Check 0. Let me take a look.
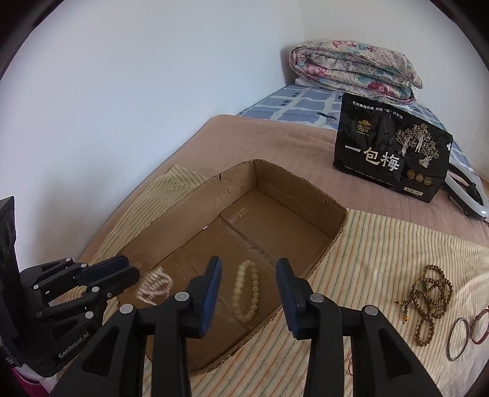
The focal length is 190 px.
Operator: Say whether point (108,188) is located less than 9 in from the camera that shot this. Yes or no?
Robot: No.
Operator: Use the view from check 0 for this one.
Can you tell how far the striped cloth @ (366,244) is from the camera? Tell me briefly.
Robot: It's about 8.7 in away.
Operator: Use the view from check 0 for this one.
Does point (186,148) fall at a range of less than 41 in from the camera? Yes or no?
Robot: Yes.
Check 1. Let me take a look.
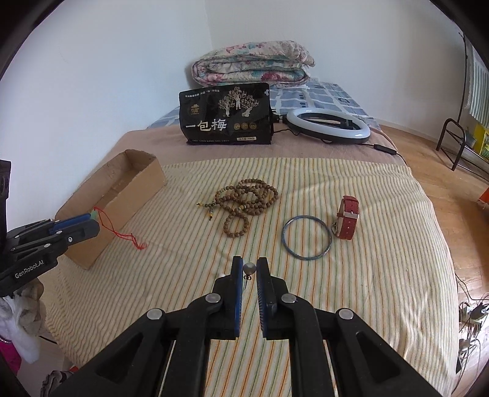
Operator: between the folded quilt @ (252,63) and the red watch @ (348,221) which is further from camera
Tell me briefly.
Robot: The folded quilt is deeper.
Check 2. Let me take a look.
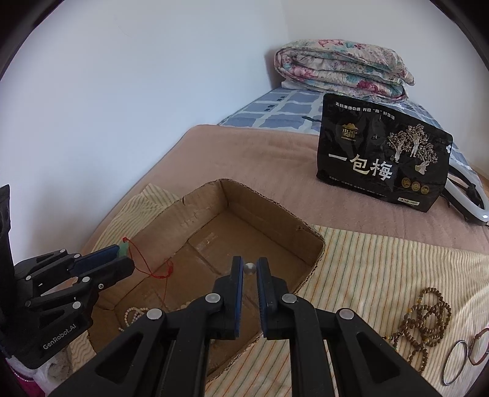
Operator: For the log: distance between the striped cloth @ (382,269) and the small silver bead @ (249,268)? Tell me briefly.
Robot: About 7.2 in.
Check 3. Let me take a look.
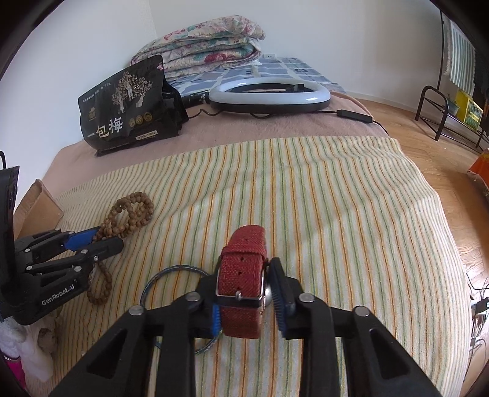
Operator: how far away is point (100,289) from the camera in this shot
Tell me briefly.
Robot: Roughly 5.0 in.
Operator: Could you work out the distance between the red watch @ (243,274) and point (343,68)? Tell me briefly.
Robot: ~65.4 in
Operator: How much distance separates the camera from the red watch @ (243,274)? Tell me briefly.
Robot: 3.2 in from the camera.
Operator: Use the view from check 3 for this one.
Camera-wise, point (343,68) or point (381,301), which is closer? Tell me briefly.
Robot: Looks like point (381,301).
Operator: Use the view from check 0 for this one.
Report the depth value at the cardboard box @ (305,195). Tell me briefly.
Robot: Maybe 9.3 in.
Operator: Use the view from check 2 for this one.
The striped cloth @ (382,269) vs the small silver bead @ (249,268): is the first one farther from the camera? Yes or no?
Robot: Yes.
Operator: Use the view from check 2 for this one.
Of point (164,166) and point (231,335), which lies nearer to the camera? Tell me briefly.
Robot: Point (231,335) is in front.
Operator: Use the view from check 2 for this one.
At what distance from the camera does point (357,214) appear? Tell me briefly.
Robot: About 9.8 in.
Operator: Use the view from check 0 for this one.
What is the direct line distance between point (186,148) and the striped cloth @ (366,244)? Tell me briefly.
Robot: I'd say 17.7 in.
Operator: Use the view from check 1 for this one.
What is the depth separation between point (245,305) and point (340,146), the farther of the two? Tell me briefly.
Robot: Estimated 8.0 in.
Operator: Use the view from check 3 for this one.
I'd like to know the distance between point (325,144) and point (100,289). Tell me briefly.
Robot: That's roughly 11.7 in.
